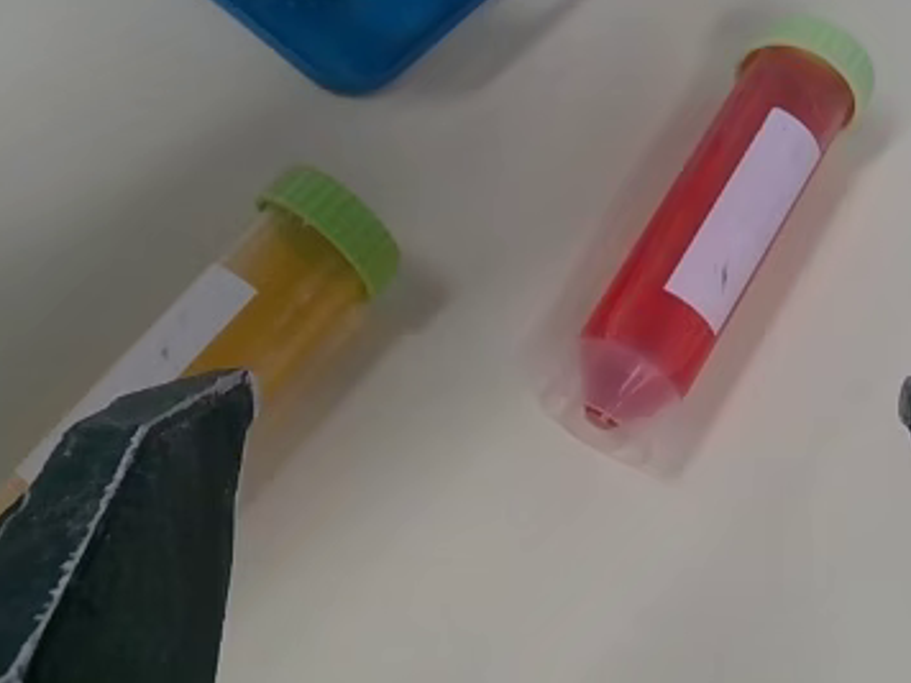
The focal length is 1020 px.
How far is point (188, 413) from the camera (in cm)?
8.4
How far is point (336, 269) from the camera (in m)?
0.226
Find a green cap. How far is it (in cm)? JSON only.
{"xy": [305, 193], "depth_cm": 22.0}
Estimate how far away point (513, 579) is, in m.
0.217
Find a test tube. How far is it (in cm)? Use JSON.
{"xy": [802, 90], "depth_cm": 25.8}
